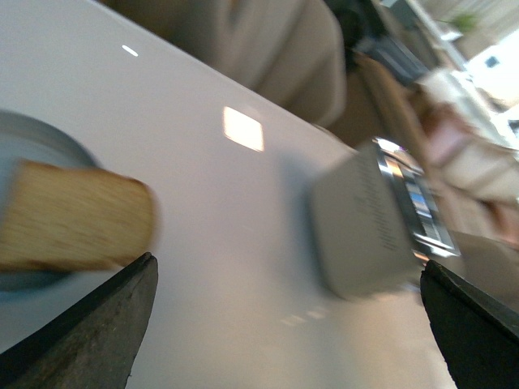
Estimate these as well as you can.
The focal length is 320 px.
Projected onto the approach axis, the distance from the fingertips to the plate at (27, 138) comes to 0.243 metres.
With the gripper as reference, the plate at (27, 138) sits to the left.
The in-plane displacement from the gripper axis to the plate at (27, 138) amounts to 0.249 metres left and 0.042 metres down.
